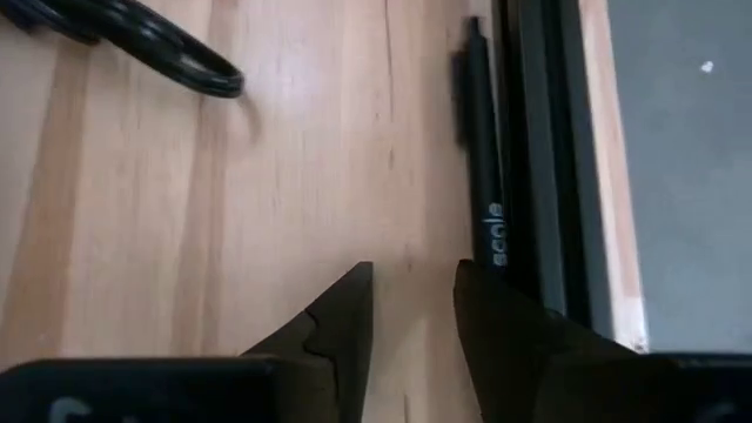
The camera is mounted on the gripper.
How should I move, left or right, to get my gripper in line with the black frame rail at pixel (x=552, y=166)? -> right
